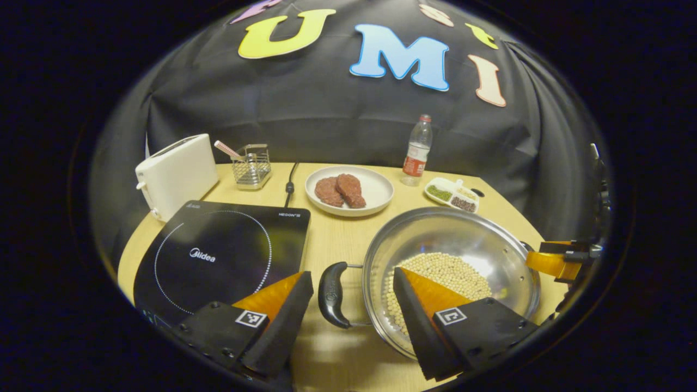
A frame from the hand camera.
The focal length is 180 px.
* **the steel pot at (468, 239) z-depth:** 25.2cm.
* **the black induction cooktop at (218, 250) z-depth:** 17.5cm.
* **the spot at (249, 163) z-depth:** 38.5cm.
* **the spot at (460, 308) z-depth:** 6.2cm.
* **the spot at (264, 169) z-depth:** 44.3cm.
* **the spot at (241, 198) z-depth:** 37.8cm.
